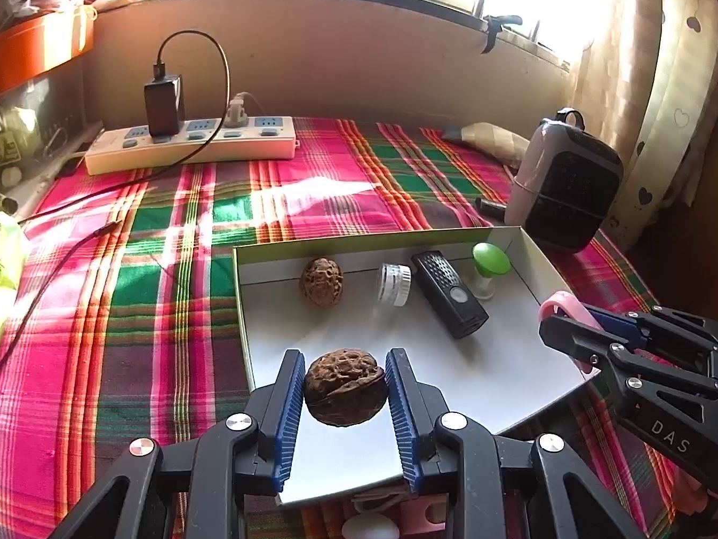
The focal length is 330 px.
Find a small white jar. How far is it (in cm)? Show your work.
Pixel: (393, 283)
Edges: (390, 305), (398, 264)
Span in pixels = √((398 − 390)² + (305 − 264)²) = 42 px
Physical span ≈ 2.6 cm
Distance = focal length × physical span / span in pixels = 330 × 2.6 / 42 = 20.4 cm
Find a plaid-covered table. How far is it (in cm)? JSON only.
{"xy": [141, 318], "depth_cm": 18.3}
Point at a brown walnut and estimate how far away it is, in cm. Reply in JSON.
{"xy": [345, 386], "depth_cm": 10.3}
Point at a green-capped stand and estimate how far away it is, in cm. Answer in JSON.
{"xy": [489, 266], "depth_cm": 22.3}
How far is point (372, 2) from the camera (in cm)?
38.0
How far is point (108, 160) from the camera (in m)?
0.283
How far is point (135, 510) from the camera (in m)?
0.042
